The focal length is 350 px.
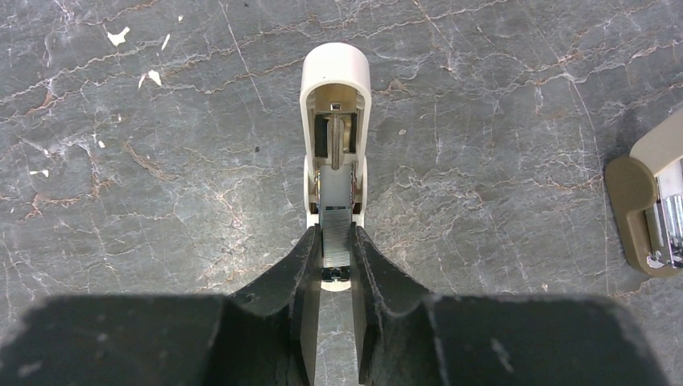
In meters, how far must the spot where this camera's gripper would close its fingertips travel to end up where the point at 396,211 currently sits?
0.039

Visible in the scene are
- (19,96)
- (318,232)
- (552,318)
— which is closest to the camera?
(552,318)

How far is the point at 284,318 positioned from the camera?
0.052m

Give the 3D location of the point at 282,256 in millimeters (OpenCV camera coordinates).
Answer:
(-29, 31, 175)

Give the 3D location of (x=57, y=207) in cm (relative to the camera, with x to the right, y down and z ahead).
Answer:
(-14.0, 0.6, 17.1)

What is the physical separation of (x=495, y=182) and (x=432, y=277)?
0.187 feet

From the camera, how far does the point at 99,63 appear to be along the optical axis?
165 mm

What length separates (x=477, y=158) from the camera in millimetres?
172

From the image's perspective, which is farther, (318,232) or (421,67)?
(421,67)

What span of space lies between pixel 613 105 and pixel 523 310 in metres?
0.189

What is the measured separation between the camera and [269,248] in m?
0.174

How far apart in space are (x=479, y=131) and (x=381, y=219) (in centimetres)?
6.5

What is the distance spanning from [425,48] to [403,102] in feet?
0.091

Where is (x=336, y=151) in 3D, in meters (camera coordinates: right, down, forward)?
(-0.001, -0.017, 0.138)

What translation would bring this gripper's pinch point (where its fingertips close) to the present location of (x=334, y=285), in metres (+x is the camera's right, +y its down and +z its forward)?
(-0.001, 0.027, 0.020)

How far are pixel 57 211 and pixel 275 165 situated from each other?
111 mm

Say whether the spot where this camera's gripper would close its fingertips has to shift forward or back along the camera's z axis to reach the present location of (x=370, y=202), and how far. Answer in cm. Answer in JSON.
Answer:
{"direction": "forward", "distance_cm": 2.3}

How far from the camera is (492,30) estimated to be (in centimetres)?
16.6

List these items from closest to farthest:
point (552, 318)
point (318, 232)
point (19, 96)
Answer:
point (552, 318)
point (318, 232)
point (19, 96)

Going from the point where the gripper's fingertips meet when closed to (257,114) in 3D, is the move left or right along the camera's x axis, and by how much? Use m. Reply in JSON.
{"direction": "left", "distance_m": 0.038}

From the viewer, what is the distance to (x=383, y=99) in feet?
0.553

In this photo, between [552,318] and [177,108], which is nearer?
[552,318]

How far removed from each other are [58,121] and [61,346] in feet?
0.599

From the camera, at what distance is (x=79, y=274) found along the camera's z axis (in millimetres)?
174

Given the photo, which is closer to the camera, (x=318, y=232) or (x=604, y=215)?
(x=318, y=232)

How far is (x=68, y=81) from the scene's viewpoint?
166 mm

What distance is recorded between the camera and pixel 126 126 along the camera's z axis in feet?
0.551
